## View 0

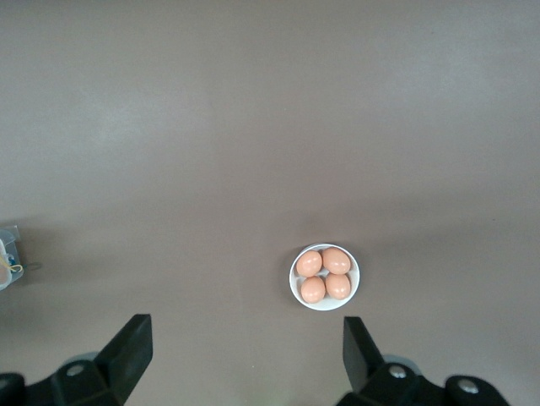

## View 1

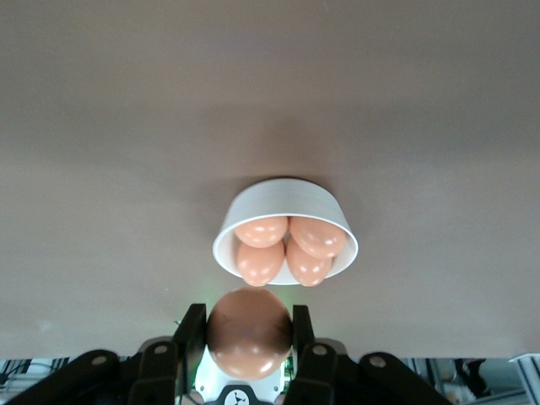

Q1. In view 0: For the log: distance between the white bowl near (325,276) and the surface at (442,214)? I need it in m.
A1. about 0.234 metres

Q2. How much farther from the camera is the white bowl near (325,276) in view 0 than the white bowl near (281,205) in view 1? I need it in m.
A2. 0.338 metres

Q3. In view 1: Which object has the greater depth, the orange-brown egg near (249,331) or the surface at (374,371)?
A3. the orange-brown egg near (249,331)

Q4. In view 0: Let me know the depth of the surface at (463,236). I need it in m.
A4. about 0.583 metres

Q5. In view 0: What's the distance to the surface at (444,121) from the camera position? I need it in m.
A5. about 0.546 metres

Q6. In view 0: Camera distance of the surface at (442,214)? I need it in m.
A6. about 0.576 metres

